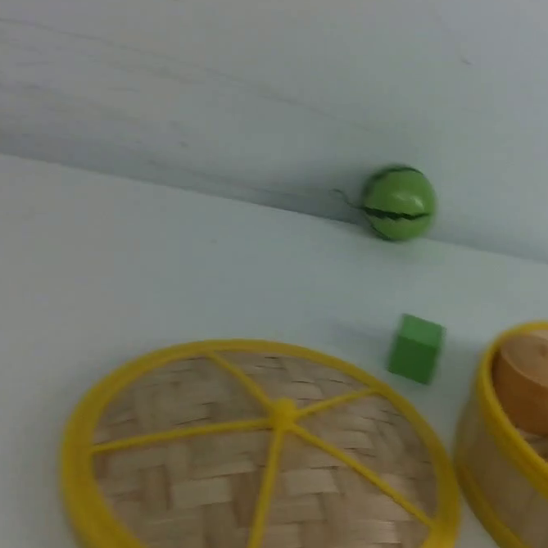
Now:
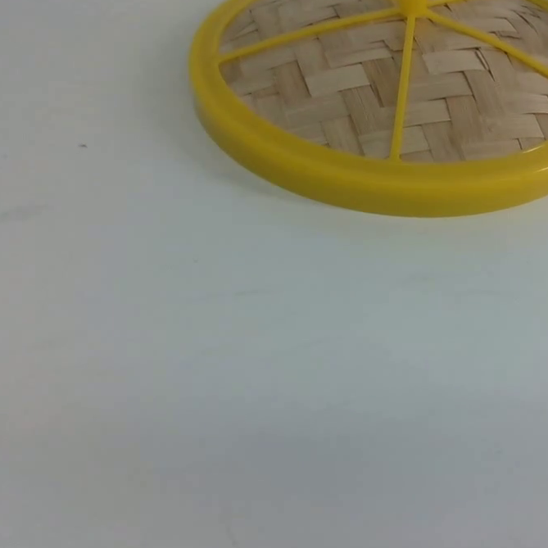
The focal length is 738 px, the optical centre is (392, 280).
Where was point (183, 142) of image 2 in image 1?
[36, 538]
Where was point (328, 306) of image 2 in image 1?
out of view
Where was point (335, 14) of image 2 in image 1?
[208, 415]
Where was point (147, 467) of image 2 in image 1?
out of view
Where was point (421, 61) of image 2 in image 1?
[281, 480]
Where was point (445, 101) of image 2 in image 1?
[299, 525]
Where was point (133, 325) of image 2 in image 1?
out of view
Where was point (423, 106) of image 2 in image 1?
[278, 530]
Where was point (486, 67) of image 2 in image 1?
[340, 489]
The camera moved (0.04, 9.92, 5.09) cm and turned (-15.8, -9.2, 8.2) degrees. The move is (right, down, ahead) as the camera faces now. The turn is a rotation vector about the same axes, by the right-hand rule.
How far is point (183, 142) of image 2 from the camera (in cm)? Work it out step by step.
Same point in image 1: (36, 538)
Lens distortion: small
Corrected for the turn = (36, 538) rotated by (15.8, 9.2, -8.2) degrees = (210, 351)
Parallax in y = 351 - 142 = 209 px
Pixels from centre = 351 - 280 = 71 px
Depth = (focal length * move down - pixels from centre * move ahead) / parallax = (738 * 9.92 - 71 * 5.09) / 209 = (7320.96 - 361.39) / 209 = 6959.57 / 209 = 33.3 cm
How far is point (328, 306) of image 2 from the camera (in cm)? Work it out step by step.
Same point in image 1: out of view, so can't triangulate
Depth by eye ~ 27.3 cm
